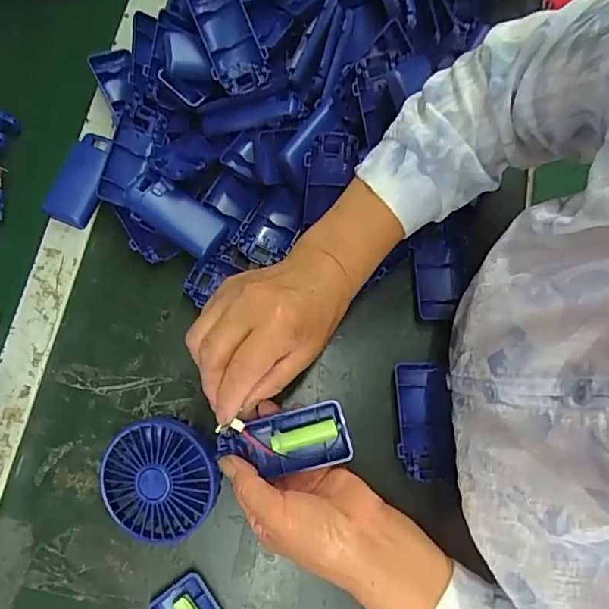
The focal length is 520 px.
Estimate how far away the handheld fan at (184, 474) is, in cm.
37.8
